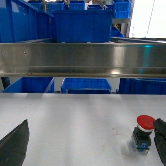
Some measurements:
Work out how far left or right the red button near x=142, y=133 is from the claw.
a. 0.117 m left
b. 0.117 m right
b.
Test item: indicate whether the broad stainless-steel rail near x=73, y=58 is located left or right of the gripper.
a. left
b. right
a.
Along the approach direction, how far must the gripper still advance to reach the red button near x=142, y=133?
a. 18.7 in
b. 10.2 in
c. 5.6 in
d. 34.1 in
c.
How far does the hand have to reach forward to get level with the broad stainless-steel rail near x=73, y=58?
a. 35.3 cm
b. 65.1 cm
a.
